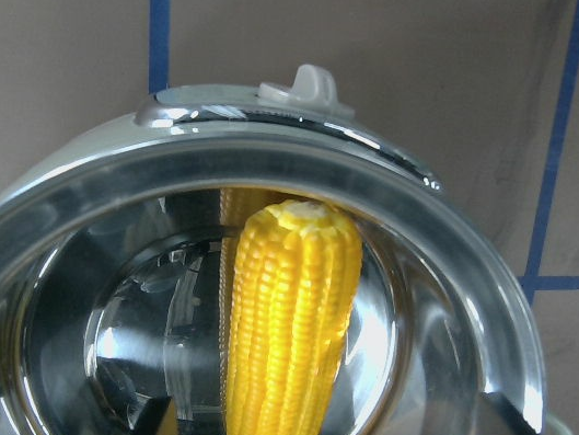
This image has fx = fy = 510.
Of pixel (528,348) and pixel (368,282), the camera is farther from pixel (368,282).
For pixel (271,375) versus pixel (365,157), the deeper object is pixel (271,375).
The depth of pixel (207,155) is 5.8 inches.
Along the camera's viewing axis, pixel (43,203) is 5.6 inches out.
